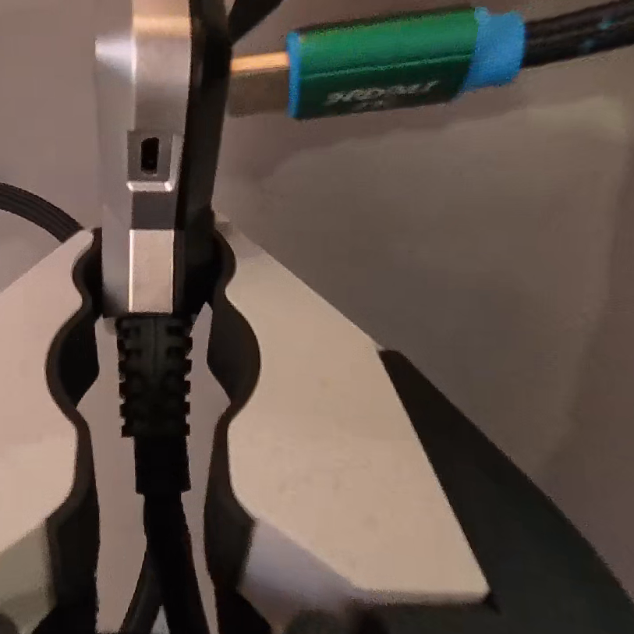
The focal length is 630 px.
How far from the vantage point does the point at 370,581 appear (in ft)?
0.223

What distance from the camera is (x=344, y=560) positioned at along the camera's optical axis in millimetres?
69

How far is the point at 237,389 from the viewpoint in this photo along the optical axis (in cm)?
10.2

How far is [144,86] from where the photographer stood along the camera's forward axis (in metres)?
0.078

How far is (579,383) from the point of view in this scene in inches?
11.54

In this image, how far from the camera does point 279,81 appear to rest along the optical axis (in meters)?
0.095

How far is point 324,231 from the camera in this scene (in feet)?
0.865

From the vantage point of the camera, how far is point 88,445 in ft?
0.246

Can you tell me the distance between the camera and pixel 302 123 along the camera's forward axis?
0.856 feet

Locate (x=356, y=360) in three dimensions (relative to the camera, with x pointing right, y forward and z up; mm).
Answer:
(5, 97, -6)
